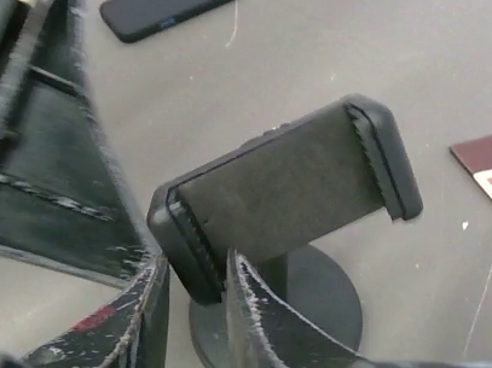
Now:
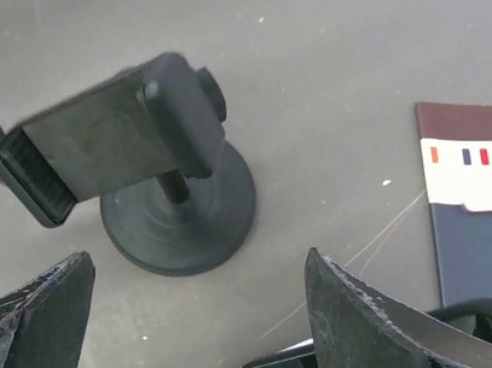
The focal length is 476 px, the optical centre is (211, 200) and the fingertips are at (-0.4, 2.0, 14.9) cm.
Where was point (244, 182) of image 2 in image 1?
[334, 274]
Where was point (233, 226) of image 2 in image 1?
[344, 321]
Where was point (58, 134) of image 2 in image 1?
[224, 191]
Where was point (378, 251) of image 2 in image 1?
out of view
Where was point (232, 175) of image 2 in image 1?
[319, 270]
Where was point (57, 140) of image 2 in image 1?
[220, 199]
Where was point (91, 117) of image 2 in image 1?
[269, 166]
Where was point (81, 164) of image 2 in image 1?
[242, 226]
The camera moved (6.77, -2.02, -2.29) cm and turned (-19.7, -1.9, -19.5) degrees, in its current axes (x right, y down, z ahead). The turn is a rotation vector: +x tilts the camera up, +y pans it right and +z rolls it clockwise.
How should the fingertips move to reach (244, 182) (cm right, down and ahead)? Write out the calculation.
Match in image 1: (334, 274)
Lens distortion: small
Corrected for the turn = (334, 274) rotated by (19.7, 1.9, 19.5) degrees = (346, 152)
Parallax in x = 346 - 244 = 102 px
Pixels from centre = 346 - 211 = 135 px
Depth = (focal length * move right - pixels from centre * move ahead) / parallax = (476 * 6.77 - 135 * (-2.29)) / 102 = (3222.52 - (-309.15)) / 102 = 3531.67 / 102 = 34.6 cm
Right of the camera = (x - centre x) * depth / focal length = (244 - 211) * 34.6 / 476 = 2.4 cm
Down from the camera = (y - centre y) * depth / focal length = (182 - 200) * 34.6 / 476 = -1.3 cm
Offset = (right, down, depth) - fingertips = (2.4, -1.3, 34.6) - (-0.4, 2.0, 14.9) = (2.8, -3.3, 19.7) cm
Would the fingertips close on that exact spot? no
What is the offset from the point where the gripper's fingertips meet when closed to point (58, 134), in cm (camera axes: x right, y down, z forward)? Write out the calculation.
Match in image 1: (224, 191)
Lens distortion: small
Corrected for the turn = (224, 191) rotated by (19.7, 1.9, 19.5) degrees = (273, 31)
Parallax in x = 273 - 58 = 215 px
Pixels from centre = 273 - 211 = 62 px
Depth = (focal length * move right - pixels from centre * move ahead) / parallax = (476 * 6.77 - 62 * (-2.29)) / 215 = (3222.52 - (-141.98)) / 215 = 3364.5 / 215 = 15.6 cm
Right of the camera = (x - centre x) * depth / focal length = (58 - 211) * 15.6 / 476 = -5.0 cm
Down from the camera = (y - centre y) * depth / focal length = (134 - 200) * 15.6 / 476 = -2.2 cm
Offset = (right, down, depth) - fingertips = (-5.0, -2.2, 15.6) - (-0.4, 2.0, 14.9) = (-4.6, -4.2, 0.7) cm
Would the fingertips close on that exact spot? no
